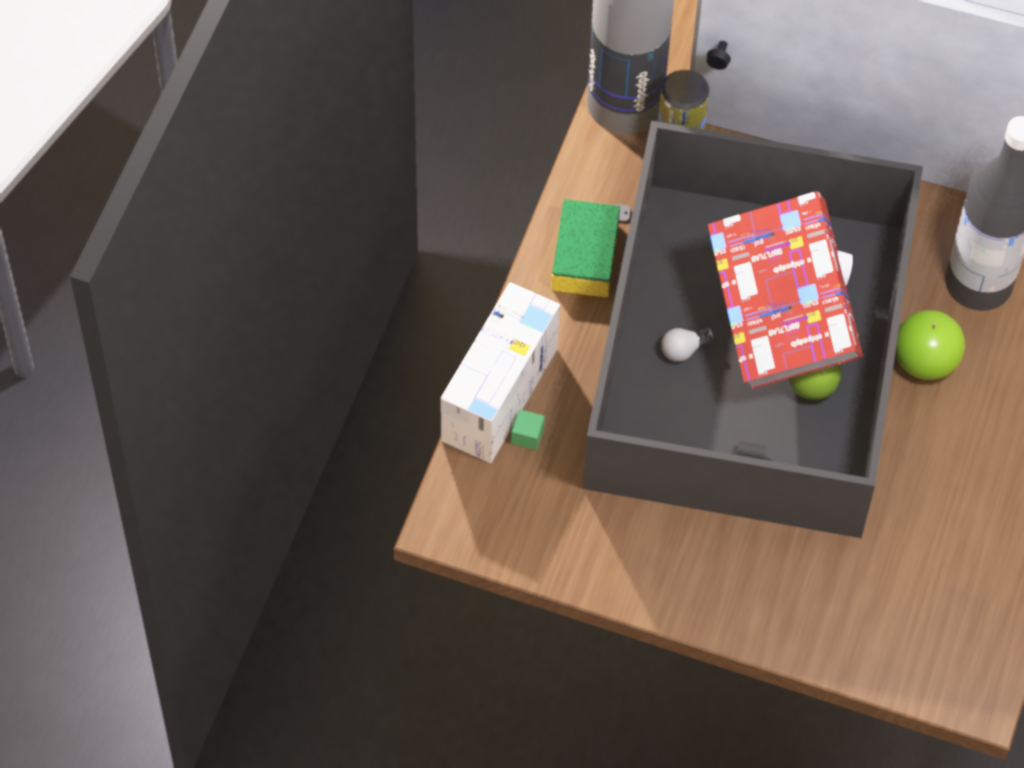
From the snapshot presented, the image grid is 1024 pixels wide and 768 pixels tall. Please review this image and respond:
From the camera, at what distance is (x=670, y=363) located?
10.991ft

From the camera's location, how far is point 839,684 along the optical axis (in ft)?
10.397

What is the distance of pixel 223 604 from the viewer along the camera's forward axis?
3919 millimetres

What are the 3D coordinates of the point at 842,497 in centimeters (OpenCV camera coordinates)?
(34.2, 11.8, 318.2)

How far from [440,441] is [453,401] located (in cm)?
9.7

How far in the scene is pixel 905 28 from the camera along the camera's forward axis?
324.7cm

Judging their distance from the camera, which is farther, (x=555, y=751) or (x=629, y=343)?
(x=555, y=751)

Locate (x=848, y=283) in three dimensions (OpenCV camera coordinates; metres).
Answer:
(0.373, -0.111, 3.404)

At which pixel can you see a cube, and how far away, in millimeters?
(528, 429), 3277 millimeters

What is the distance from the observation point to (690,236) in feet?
11.256

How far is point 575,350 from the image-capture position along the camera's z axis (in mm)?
3360

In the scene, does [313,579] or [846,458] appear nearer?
[846,458]

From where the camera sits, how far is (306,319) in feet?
12.730

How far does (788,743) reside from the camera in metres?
4.072

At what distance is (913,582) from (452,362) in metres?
1.254

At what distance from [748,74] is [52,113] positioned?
3.423 ft

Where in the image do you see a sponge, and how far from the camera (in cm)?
[585,248], 337.9 cm

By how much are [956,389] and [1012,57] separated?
0.369 metres

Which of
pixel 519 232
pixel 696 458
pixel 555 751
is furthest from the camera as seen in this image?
pixel 519 232
